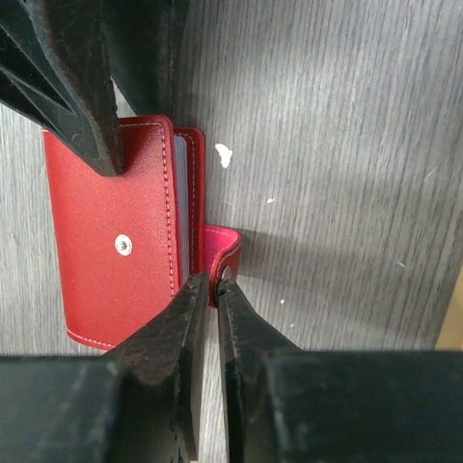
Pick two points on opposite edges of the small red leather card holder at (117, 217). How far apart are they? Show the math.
True span ~ 6.9 cm
Edge pixels: (57, 241), (203, 223)
Apparent span = sqrt((203 - 57)**2 + (241 - 223)**2) = 147 px
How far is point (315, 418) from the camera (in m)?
0.03
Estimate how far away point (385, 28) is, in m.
0.14
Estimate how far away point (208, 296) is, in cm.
14.4
